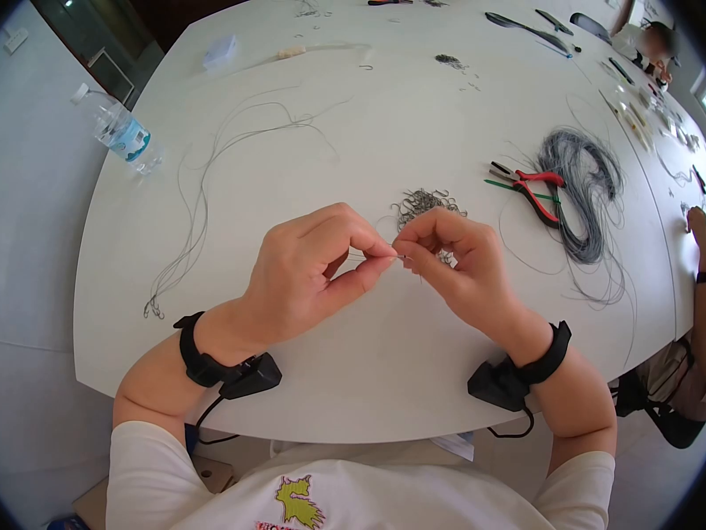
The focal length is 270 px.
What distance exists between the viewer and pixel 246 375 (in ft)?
0.751

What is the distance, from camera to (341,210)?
170mm

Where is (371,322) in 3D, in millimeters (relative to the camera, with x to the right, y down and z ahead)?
(21, 64, 299)

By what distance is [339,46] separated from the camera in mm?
376

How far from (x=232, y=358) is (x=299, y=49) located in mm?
524

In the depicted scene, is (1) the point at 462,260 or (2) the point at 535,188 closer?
(1) the point at 462,260

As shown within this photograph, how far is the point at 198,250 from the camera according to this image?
0.304 metres

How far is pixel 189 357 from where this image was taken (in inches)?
7.46

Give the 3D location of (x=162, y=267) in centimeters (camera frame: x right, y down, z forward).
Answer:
(-25.7, 0.4, 30.2)

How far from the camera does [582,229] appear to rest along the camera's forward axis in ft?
0.881

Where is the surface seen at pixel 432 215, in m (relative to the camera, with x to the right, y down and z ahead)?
(0.060, -0.036, 0.195)

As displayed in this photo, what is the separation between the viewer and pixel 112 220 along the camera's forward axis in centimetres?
33.5

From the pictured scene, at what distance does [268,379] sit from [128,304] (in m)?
0.261

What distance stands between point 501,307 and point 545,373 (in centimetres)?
8.9

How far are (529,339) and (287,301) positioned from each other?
194 millimetres

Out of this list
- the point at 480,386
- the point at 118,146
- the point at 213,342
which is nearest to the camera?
the point at 213,342

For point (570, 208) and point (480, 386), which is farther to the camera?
point (570, 208)

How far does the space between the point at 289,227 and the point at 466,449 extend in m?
0.415

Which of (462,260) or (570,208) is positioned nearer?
(462,260)

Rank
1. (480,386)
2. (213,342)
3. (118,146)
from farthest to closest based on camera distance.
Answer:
(118,146)
(480,386)
(213,342)

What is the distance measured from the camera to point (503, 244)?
27.7cm

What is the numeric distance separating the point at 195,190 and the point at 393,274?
0.293m

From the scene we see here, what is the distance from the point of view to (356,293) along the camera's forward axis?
0.605 feet
